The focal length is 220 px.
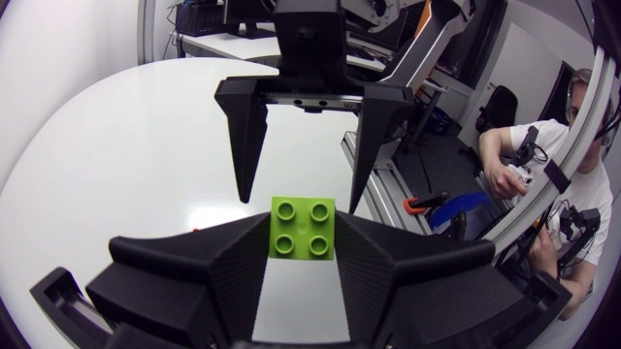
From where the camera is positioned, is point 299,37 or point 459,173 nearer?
point 299,37

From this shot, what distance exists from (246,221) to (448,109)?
3648 millimetres

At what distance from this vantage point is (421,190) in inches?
62.66

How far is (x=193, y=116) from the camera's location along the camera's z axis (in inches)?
18.00

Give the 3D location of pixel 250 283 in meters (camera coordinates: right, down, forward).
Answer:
(-0.018, 0.045, 0.068)

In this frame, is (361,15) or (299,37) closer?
(299,37)

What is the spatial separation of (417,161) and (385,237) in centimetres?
214.3

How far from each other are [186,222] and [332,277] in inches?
8.47

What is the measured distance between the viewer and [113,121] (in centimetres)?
37.8

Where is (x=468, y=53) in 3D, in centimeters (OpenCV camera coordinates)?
(271.8, -168.0, 249.0)

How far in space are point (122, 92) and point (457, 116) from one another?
3.99 metres

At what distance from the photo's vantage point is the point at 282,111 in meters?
0.56

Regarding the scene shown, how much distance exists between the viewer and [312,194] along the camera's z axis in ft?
1.21

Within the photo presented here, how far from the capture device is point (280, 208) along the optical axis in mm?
112

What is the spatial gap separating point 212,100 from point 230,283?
1.811 ft

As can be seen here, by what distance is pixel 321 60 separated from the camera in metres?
0.15

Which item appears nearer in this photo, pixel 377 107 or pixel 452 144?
pixel 377 107

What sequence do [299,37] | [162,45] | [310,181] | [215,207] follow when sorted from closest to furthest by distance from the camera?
[299,37] → [215,207] → [310,181] → [162,45]

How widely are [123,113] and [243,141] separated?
48.3 centimetres

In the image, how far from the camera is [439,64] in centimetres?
241.5

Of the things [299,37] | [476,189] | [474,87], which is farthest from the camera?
[474,87]

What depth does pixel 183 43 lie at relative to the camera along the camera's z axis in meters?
1.06

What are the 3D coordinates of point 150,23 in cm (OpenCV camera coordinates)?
(-55.7, -50.0, 56.6)
